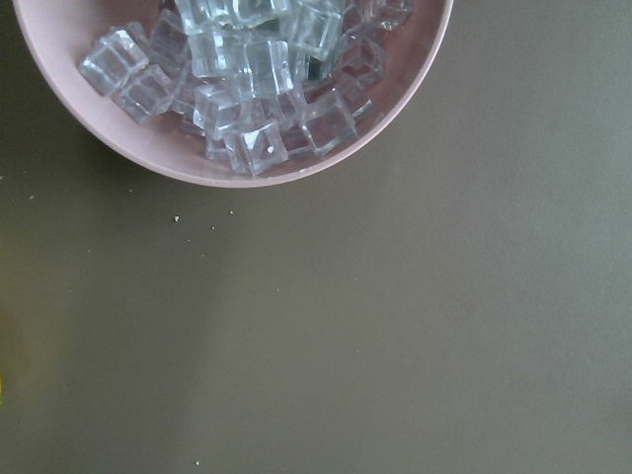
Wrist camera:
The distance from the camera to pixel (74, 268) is 30.8 cm.
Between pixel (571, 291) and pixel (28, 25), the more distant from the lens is pixel (571, 291).
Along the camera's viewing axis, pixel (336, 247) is 30.6 cm out.
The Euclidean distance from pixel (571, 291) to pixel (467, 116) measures 13.8 cm.
